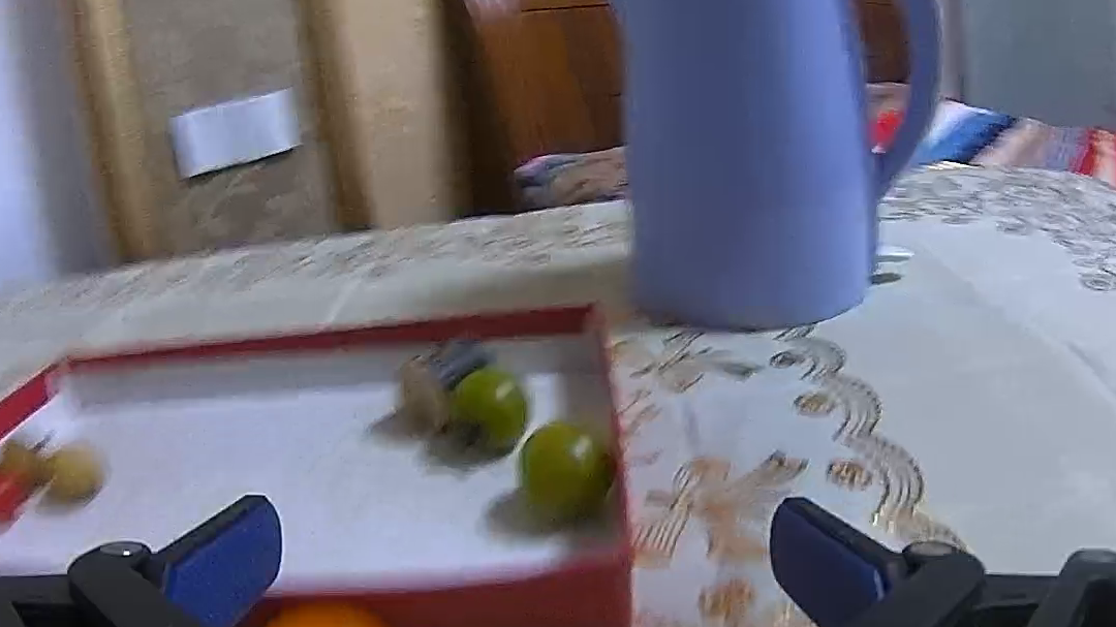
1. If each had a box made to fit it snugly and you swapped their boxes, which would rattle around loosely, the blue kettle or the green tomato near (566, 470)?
The green tomato
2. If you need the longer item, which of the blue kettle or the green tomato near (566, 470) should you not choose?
The green tomato
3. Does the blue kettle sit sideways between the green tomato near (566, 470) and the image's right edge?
Yes
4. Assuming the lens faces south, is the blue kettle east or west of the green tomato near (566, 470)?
West
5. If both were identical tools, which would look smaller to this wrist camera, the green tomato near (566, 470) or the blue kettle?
The blue kettle
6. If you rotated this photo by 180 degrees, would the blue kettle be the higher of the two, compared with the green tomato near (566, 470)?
No
